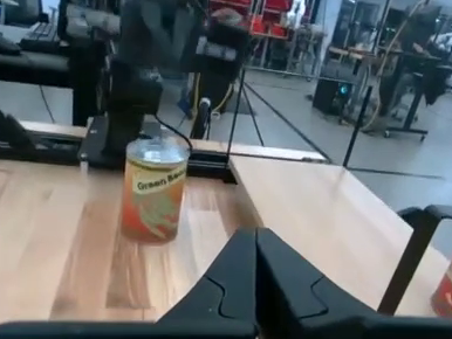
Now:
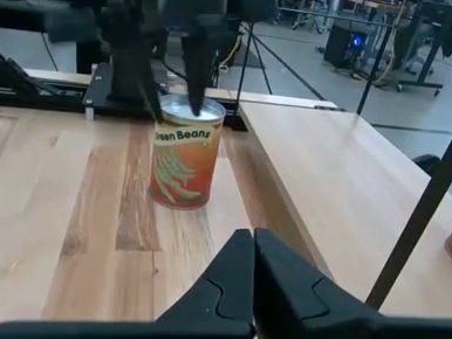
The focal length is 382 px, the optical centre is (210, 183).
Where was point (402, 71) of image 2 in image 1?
[388, 118]
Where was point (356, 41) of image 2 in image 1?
[343, 89]
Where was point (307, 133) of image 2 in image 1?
[295, 187]
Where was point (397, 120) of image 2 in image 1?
[385, 165]
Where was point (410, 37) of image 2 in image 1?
[394, 86]
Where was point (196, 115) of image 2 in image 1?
moved
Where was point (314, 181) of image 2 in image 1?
[302, 237]
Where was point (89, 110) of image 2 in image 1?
[84, 164]
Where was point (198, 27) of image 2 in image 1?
moved
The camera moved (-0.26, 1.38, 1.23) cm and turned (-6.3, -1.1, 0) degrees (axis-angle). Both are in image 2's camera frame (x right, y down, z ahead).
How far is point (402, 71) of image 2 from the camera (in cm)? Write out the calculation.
Same point in image 1: (388, 118)
Lens distortion: small
Corrected for the turn = (388, 118) rotated by (6.3, 1.1, 0) degrees = (402, 73)
Parallax in y = 73 - 71 = 2 px, too small to triangulate
Depth ≈ 401.0 cm
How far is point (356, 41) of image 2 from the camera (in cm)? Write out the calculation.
Same point in image 1: (343, 89)
Lens distortion: small
Corrected for the turn = (343, 89) rotated by (6.3, 1.1, 0) degrees = (356, 42)
Parallax in y = 42 - 41 = 1 px, too small to triangulate
Depth ≈ 403.5 cm
